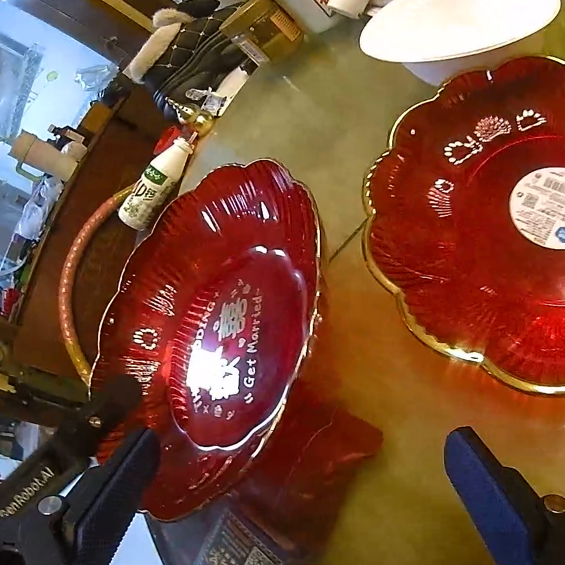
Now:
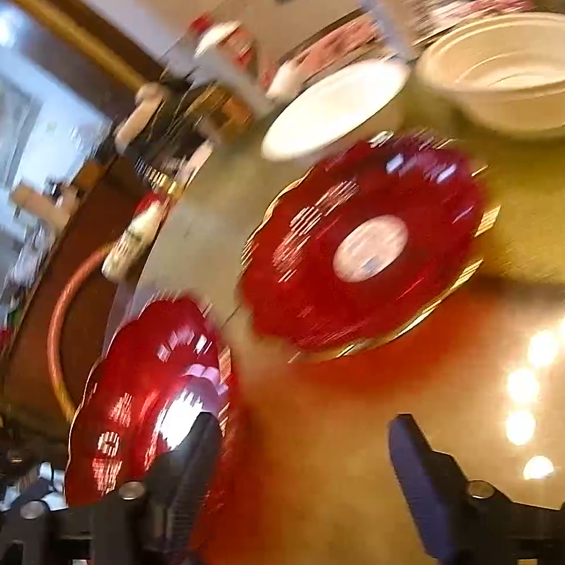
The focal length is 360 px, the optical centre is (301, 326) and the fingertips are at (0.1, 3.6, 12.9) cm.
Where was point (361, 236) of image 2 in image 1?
[542, 189]
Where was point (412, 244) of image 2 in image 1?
out of view
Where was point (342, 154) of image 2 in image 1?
[499, 68]
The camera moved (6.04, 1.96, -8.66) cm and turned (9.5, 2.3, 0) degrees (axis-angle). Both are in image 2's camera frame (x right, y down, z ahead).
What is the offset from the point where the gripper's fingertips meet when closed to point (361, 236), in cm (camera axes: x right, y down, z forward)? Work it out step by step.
Match in image 1: (542, 189)
Lens distortion: too large to triangulate
Depth by eye ~ 22.1 cm
Right of the camera ~ 3.8 cm
Down from the camera ~ -5.7 cm
From the fingertips = (right, down, depth) - fingertips = (3.8, -5.7, 22.1) - (0.1, 3.6, 12.9) = (3.7, -9.3, 9.2) cm
Would closing now pinch that exact spot? no
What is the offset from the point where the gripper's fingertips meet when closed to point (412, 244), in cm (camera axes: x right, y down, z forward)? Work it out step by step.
Match in image 1: out of view, so can't triangulate
Depth by eye ~ 19.3 cm
Right of the camera ~ 6.3 cm
Down from the camera ~ -4.7 cm
From the fingertips = (right, down, depth) - fingertips = (6.3, -4.7, 19.3) - (0.1, 3.6, 12.9) = (6.2, -8.3, 6.4) cm
Would closing now pinch that exact spot? no
